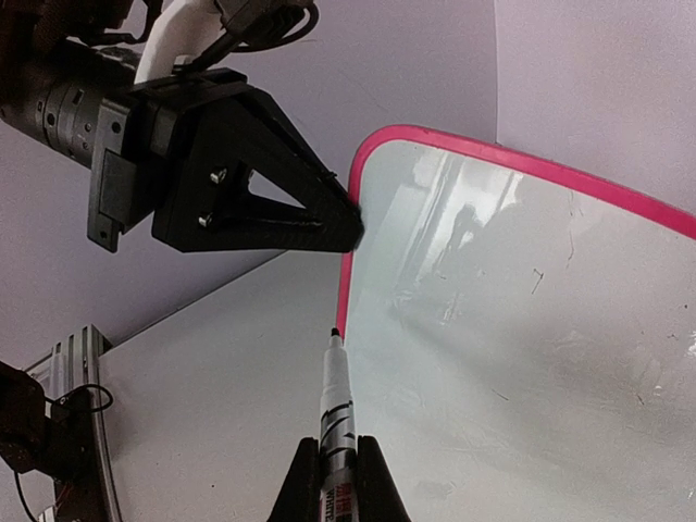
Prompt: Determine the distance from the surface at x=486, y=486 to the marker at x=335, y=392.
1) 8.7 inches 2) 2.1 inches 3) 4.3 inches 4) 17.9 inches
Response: 3

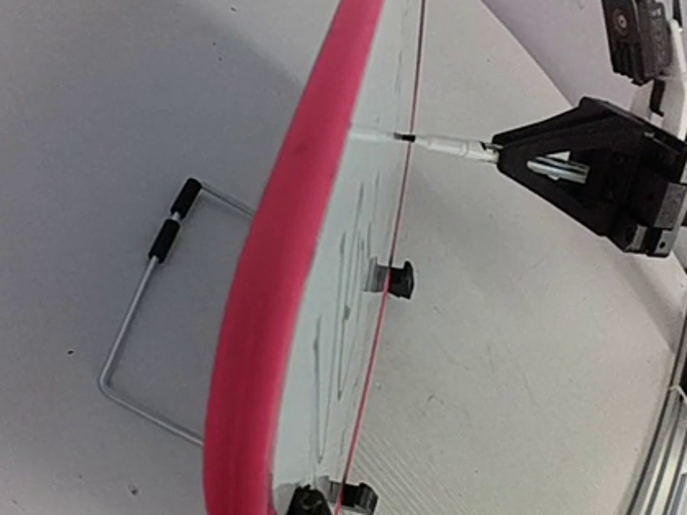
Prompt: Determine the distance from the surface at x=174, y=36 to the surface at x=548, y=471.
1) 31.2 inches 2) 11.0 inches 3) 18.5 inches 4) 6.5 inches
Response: 3

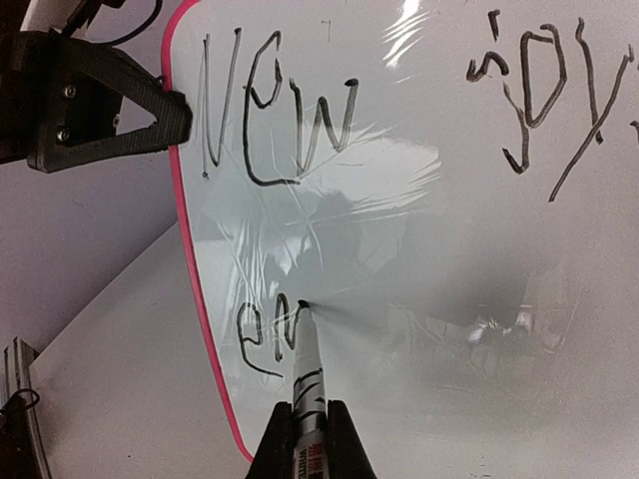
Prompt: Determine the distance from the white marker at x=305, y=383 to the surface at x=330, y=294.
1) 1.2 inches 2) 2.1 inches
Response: 2

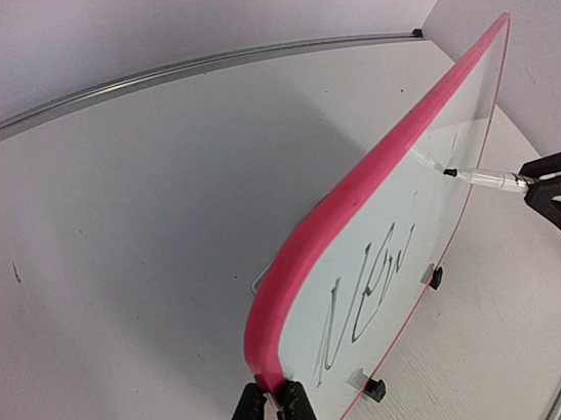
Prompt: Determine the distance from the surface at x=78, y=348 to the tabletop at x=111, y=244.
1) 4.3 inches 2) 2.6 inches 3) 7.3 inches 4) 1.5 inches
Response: 1

